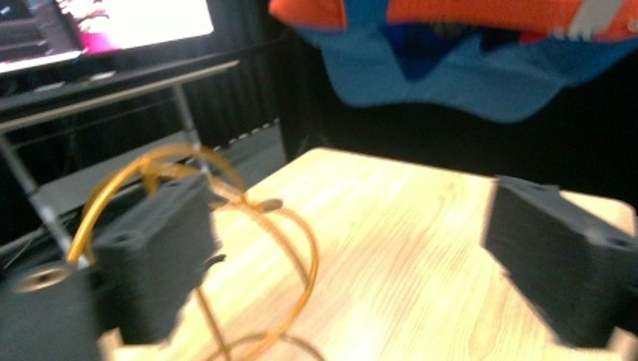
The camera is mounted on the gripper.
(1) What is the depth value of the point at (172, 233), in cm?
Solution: 7.6 cm
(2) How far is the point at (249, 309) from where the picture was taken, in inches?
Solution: 15.8 in
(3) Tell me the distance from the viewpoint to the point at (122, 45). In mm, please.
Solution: 1672 mm
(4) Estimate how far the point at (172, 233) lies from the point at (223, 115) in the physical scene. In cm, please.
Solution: 261.5 cm
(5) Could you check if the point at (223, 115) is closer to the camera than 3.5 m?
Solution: Yep
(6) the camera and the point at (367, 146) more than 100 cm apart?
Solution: Yep
